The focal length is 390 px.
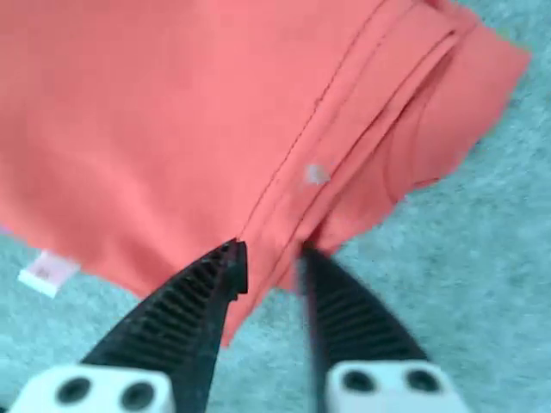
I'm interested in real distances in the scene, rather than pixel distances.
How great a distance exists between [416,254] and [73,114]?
0.158 m

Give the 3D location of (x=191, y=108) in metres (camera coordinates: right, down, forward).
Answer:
(-0.029, -0.035, 0.146)

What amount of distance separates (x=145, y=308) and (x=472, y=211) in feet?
0.462

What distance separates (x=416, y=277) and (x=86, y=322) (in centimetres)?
17.7

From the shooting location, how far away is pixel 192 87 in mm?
142

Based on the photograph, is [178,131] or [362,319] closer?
[362,319]

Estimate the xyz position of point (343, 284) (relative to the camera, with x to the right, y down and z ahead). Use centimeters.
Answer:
(2.0, 2.3, 11.0)

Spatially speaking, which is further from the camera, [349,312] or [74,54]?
[74,54]

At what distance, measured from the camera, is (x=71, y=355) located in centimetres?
23.2

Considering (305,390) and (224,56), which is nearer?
(224,56)

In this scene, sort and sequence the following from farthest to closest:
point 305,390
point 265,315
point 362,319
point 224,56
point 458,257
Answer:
point 305,390, point 265,315, point 458,257, point 224,56, point 362,319

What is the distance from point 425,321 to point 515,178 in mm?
85

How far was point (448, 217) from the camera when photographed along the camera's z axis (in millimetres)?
172

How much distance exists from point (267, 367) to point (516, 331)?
0.440ft

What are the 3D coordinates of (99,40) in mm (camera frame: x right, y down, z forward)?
(-61, -57, 140)

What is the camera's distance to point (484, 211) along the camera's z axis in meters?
0.170

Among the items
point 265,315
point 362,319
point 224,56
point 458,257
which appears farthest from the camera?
point 265,315

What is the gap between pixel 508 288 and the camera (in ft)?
0.622

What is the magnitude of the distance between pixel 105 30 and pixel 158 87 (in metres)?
0.026

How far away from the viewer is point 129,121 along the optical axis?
150 millimetres

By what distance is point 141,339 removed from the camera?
0.088m

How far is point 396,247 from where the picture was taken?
18.2 cm

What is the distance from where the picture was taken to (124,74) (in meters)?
0.143
